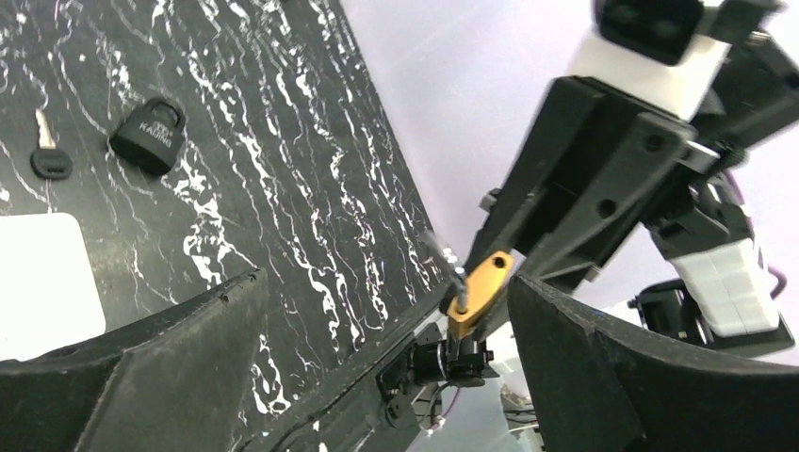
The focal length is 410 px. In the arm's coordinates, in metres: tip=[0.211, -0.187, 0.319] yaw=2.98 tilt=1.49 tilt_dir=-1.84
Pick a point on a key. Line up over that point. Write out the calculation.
Key: at (51, 162)
Spot straight below the gripper: (67, 380)
Offset right in the image: about -0.075 m
Offset up in the image: about 0.163 m
Image right, in the arm's axes = (cos(yaw), sin(yaw)) = (cos(2.98), sin(2.98)) = (-0.987, 0.161)
Image up, in the arm's axes = (-sin(yaw), cos(yaw)) = (-0.161, -0.987)
Move = offset right * image right + offset up * image up = -0.075 * (-0.987, 0.161) + 0.163 * (-0.161, -0.987) = (0.048, -0.173) m
Goal = tip + move = (0.211, -0.187) + (0.048, -0.173) = (0.259, -0.360) m
Distance to move = sqrt(0.048^2 + (-0.173)^2) = 0.180 m
Already lined up (within 0.02 m)? 0.180 >= 0.02, so no
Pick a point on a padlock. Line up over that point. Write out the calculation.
Padlock: at (145, 141)
Spot straight below the gripper: (67, 380)
Offset right in the image: about -0.023 m, after correcting for the viewing angle (in raw pixels, the point is right of the landing spot)
Offset up in the image: about 0.212 m
Image right, in the arm's axes = (cos(yaw), sin(yaw)) = (cos(2.98), sin(2.98)) = (-0.987, 0.161)
Image up, in the arm's axes = (-sin(yaw), cos(yaw)) = (-0.161, -0.987)
Move = offset right * image right + offset up * image up = -0.023 * (-0.987, 0.161) + 0.212 * (-0.161, -0.987) = (-0.011, -0.213) m
Goal = tip + move = (0.211, -0.187) + (-0.011, -0.213) = (0.200, -0.400) m
Distance to move = sqrt((-0.011)^2 + (-0.213)^2) = 0.213 m
Already lined up (within 0.02 m)? 0.213 >= 0.02, so no
